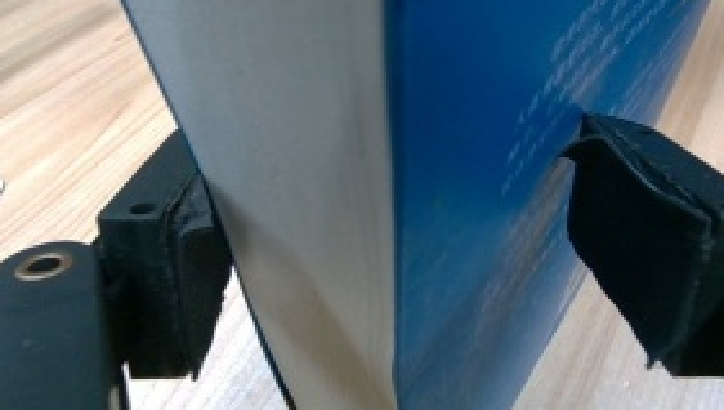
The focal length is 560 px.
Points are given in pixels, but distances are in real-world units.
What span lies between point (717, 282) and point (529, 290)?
0.173 feet

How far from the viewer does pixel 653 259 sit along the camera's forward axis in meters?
0.07

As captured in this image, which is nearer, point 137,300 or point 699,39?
point 137,300

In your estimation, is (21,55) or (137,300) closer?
(137,300)

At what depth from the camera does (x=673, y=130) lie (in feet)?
0.88

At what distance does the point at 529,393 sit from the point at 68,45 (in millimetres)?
348

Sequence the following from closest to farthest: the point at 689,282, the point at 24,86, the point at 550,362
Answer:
the point at 689,282
the point at 550,362
the point at 24,86

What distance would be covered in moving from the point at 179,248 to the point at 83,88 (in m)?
0.30

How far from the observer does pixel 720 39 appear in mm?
312

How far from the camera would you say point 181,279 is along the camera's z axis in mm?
71

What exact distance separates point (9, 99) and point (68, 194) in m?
0.10

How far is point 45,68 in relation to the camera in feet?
1.14

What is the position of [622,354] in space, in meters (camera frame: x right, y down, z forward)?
(0.091, 0.052, 0.198)

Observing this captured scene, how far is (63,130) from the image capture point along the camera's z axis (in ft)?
1.00

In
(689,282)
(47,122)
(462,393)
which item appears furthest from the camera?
(47,122)

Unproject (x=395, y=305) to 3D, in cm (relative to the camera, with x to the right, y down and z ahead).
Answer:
(0.4, 1.1, 6.2)

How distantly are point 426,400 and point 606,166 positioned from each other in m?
0.04

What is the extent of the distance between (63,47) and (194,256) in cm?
35.4

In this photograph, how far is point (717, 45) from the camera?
310 millimetres

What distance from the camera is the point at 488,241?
78 mm

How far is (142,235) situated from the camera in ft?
0.22

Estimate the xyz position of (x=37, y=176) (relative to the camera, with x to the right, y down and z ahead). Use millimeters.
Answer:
(-163, -14, 282)
